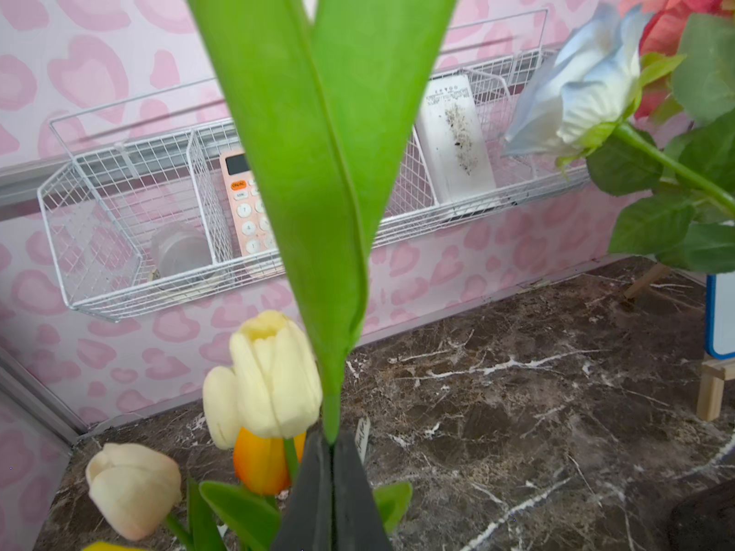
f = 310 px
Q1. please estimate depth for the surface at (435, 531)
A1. 14.2 inches

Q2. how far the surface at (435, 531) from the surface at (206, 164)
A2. 18.1 inches

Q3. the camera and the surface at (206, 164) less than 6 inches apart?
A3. No

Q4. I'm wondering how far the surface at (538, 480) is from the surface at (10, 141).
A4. 27.2 inches

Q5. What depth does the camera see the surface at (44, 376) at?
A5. 16.3 inches

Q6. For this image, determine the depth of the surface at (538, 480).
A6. 15.6 inches

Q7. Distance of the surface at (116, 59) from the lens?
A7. 11.2 inches

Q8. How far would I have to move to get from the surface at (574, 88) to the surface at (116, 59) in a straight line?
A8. 15.6 inches

